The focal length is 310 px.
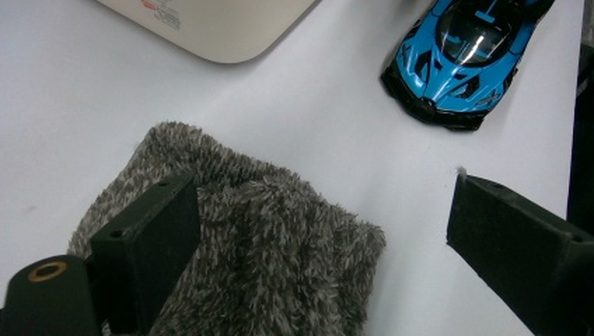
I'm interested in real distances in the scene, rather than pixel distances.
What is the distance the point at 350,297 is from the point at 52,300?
0.10 meters

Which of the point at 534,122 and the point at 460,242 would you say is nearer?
the point at 460,242

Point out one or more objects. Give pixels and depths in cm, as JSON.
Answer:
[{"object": "cloth", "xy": [266, 252], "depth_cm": 10.4}]

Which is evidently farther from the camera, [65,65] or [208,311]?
[65,65]

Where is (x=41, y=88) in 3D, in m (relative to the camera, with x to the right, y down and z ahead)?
(-0.156, -0.048, 0.184)

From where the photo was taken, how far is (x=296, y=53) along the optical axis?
20.6 cm

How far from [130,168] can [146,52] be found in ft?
0.31

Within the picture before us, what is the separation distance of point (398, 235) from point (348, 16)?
0.534ft

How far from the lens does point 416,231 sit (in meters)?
0.16

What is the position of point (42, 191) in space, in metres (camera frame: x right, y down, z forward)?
(-0.133, 0.012, 0.158)

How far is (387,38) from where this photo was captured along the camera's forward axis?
0.711ft

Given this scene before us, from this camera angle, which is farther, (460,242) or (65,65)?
(65,65)

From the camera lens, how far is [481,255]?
0.08 metres

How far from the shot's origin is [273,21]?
183 mm

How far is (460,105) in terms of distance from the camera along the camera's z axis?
0.576ft

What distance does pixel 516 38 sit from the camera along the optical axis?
7.45 inches

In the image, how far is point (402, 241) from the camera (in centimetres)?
15.7

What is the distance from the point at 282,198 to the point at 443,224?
0.324 ft
